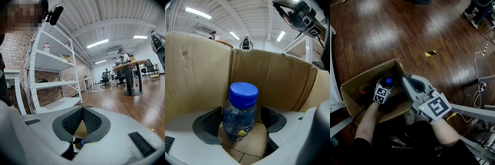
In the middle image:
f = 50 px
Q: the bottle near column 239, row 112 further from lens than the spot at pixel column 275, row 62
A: no
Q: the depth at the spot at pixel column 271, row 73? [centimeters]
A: It's about 13.8 cm away.
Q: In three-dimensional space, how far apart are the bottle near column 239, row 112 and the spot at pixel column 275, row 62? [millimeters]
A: 155 mm or so.
